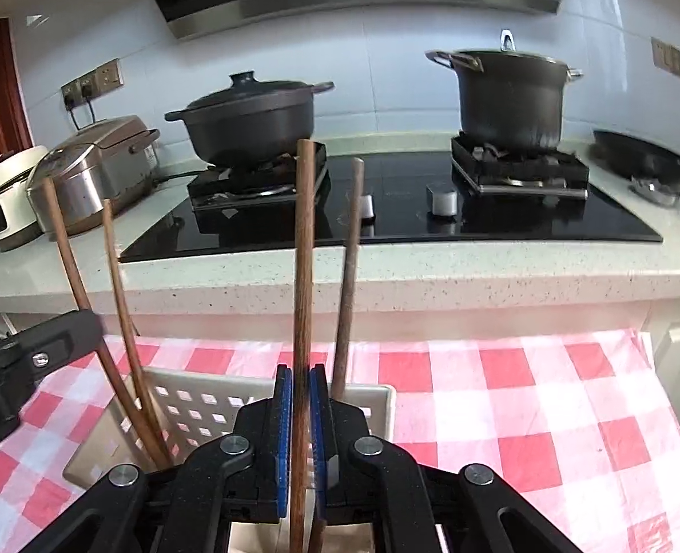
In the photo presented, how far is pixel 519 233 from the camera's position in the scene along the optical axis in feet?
1.251

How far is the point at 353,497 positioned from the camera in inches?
2.62

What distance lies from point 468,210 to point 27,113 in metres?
1.391

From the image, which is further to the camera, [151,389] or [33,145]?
[33,145]

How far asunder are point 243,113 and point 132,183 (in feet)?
1.251

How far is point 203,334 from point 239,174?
269 millimetres

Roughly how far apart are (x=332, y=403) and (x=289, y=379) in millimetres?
20

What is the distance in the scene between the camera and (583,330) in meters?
0.354

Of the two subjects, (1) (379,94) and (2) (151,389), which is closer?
(2) (151,389)

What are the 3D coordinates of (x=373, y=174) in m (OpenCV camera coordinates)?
(0.061, -0.182, 0.612)

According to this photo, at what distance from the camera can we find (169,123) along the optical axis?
0.823 metres

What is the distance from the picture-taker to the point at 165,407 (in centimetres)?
18.7

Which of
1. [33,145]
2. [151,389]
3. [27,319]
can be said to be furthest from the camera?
[33,145]

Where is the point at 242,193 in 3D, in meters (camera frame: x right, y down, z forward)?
(-0.153, -0.134, 0.541)

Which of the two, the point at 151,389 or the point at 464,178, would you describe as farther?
the point at 464,178

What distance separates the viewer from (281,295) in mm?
349

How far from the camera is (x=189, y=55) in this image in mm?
720

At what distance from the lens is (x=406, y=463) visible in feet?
0.239

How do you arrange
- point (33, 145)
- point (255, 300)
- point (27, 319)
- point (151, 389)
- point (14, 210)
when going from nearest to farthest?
1. point (151, 389)
2. point (255, 300)
3. point (27, 319)
4. point (14, 210)
5. point (33, 145)

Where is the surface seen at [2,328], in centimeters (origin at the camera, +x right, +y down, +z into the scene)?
(-72.7, 10.7, 49.5)

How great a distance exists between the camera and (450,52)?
1.496ft

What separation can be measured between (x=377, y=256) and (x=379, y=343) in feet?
0.318

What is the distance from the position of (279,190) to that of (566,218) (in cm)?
42.7
